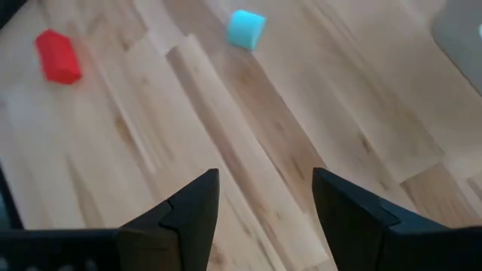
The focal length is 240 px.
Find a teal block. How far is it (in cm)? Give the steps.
Location: (248, 22)
Edges: (229, 24), (262, 35)
Size in pixels = sqrt((262 - 229)^2 + (35 - 24)^2) = 35 px
Real size: about 3.5 cm
Depth = focal length * real size / size in pixels = 240 * 3.5 / 35 = 24.0 cm
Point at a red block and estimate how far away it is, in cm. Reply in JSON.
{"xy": [59, 60], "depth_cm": 30.4}
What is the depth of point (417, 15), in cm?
21.7
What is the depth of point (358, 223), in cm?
6.9
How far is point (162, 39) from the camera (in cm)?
29.5
